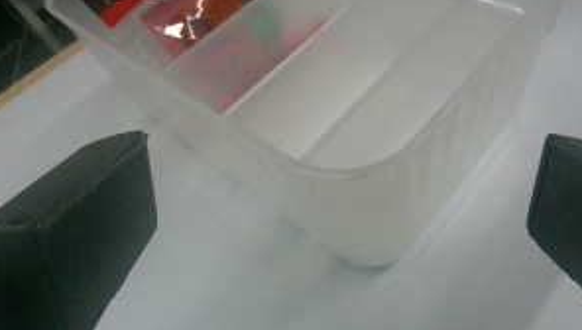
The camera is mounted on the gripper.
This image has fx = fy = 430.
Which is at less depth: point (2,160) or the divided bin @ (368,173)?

the divided bin @ (368,173)

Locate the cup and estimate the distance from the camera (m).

not found

